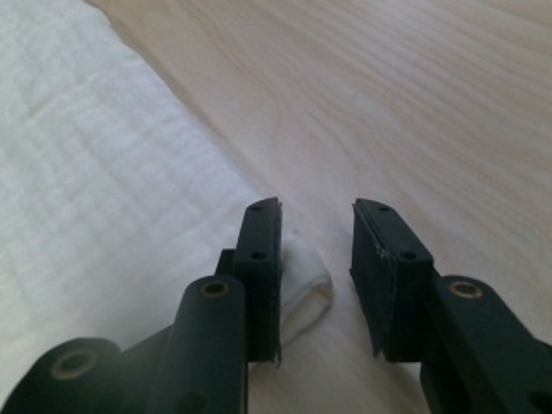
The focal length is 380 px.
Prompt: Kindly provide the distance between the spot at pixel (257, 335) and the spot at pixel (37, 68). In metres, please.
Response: ~0.167m

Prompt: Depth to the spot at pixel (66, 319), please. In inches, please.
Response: ~3.9in

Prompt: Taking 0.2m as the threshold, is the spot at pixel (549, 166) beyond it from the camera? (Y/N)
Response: N

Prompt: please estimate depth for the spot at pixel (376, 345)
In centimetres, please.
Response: ~8.3cm

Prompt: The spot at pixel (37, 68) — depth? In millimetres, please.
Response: ~171mm

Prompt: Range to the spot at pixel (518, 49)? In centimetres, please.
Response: ~14.3cm

